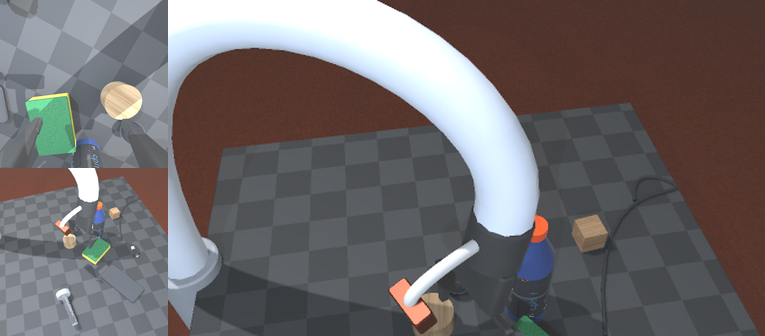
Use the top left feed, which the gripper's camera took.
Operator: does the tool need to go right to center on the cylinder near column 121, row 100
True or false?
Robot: true
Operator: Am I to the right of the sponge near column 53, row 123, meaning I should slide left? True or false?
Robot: true
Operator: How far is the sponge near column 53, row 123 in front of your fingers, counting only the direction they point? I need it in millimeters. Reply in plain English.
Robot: For the fingertips to be even with the sponge near column 53, row 123, the arm must advance 32 mm.
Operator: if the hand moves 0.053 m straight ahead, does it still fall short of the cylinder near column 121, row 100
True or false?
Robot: false
